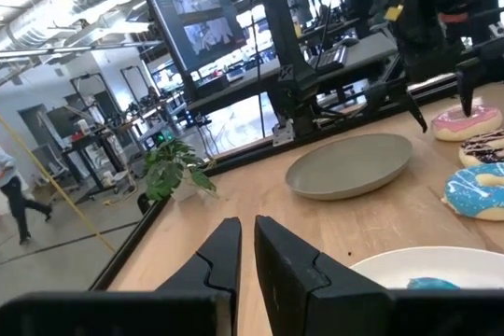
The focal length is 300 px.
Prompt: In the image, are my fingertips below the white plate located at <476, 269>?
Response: No.

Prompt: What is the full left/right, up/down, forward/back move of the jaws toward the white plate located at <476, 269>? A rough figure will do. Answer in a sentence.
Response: Shift 204 mm to the right, 105 mm down and 109 mm forward.

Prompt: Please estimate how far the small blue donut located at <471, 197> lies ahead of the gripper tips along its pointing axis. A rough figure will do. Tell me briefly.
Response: Estimated 178 mm.

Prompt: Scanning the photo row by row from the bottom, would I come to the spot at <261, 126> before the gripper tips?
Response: No.

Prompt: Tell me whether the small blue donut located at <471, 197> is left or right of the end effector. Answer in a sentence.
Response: The answer is right.

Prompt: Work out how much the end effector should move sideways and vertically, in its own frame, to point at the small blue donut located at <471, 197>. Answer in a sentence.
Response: The sideways and vertical offset from the gripper's axis to the small blue donut located at <471, 197> is 246 mm to the right and 72 mm down.

